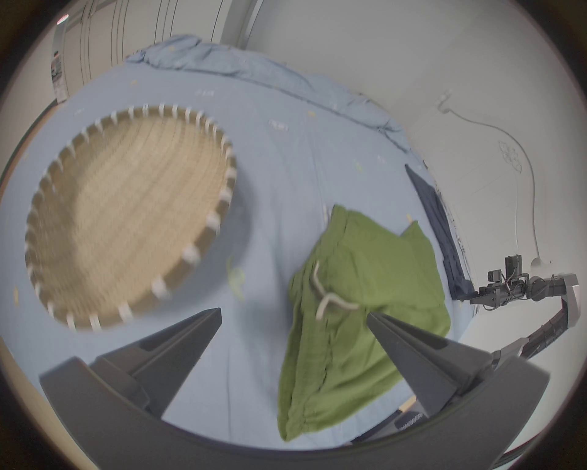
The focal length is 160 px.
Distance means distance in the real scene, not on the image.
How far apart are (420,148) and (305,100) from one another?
1073 mm

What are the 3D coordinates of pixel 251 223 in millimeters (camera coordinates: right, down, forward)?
(-59, -16, 211)

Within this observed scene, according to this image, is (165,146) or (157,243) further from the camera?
(165,146)

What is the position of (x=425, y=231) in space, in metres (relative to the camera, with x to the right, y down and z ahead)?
(0.452, -0.011, 0.450)

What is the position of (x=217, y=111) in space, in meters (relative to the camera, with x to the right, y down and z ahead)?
(-0.171, -0.275, 0.275)

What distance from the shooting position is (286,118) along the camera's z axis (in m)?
0.36

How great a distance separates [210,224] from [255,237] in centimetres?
10.0

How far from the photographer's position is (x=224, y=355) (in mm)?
138

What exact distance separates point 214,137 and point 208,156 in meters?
0.03

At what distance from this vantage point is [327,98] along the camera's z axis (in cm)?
50.3

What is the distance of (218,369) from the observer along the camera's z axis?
0.13 meters

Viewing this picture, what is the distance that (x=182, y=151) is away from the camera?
18.2 cm

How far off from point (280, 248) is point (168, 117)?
0.839 ft

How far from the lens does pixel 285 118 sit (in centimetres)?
35.8

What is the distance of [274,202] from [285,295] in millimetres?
137

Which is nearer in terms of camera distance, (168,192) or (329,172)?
(168,192)

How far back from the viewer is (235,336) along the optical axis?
151 mm

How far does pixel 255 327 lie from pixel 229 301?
0.04m

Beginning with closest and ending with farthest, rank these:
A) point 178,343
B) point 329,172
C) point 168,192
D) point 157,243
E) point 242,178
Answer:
point 178,343
point 157,243
point 168,192
point 242,178
point 329,172

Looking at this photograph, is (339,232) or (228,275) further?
(339,232)

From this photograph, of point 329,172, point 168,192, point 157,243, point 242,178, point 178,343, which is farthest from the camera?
point 329,172

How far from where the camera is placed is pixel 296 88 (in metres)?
0.46

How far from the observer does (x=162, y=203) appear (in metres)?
0.17
